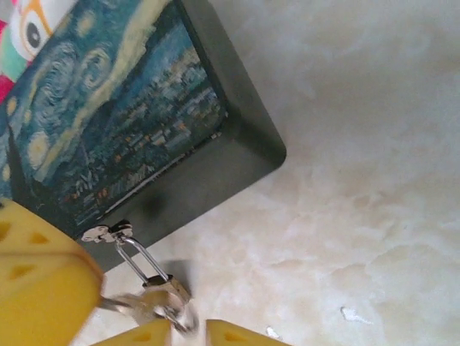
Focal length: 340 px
Which side of the thin silvery shackle would you tap to send it away from the middle of the picture, right or left?
(A) left
(B) right
-> B
Say the thin silvery shackle is blown rightward. Does it drift toward the edge or the middle of the image?
(A) the edge
(B) the middle
-> B
Suppose the lens faces north horizontally: is the flat dark box seen at (117, 111) more to the west or east of the image centre?
(A) west
(B) east
-> A
